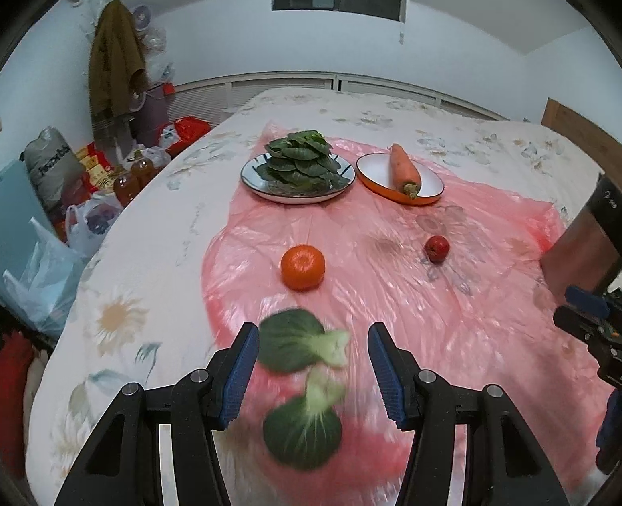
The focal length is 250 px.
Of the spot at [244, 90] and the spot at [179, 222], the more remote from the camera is the spot at [244, 90].
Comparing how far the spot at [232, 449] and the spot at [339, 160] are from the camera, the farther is the spot at [339, 160].
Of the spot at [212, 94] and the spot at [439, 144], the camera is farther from the spot at [212, 94].
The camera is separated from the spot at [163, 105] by 1.417 meters.
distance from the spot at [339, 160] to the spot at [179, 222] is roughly 0.299 meters
